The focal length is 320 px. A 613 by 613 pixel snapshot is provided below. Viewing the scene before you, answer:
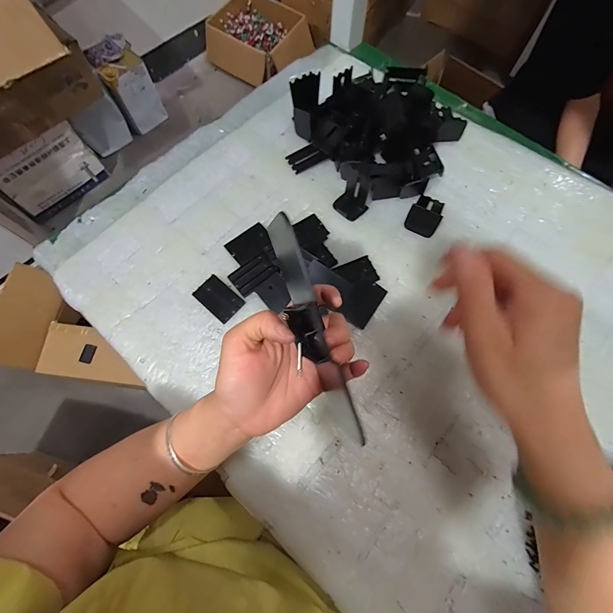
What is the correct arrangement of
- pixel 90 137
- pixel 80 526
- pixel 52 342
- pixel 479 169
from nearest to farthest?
pixel 80 526
pixel 479 169
pixel 52 342
pixel 90 137

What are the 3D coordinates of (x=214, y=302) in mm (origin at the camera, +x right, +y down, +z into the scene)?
(-108, -5, 374)

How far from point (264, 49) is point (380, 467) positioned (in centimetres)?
186.9

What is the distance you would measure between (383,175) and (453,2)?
6.061 feet

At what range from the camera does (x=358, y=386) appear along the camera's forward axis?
34.2cm

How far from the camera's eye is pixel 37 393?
1.081 metres

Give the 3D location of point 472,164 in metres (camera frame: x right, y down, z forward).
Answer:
(0.229, -0.195, 0.440)

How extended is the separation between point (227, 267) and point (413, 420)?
270 millimetres

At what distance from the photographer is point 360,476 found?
0.315m

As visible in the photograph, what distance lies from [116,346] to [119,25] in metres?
1.592

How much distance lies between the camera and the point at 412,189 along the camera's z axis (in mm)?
413

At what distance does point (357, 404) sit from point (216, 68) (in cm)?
189.8

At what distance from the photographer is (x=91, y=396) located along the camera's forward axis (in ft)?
3.718

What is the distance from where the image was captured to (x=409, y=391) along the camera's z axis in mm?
340

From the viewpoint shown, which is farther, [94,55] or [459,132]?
[94,55]

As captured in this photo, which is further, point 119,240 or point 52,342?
point 52,342

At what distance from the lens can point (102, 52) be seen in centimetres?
125.4

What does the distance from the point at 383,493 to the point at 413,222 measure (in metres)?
0.301

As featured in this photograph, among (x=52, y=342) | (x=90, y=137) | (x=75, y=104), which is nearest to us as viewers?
(x=52, y=342)

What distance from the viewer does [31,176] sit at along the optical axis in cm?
122.2

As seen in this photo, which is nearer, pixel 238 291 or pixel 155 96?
pixel 238 291

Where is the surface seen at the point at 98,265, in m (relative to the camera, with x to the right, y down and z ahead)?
(-0.253, -0.049, 0.389)

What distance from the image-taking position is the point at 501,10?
4.919 ft
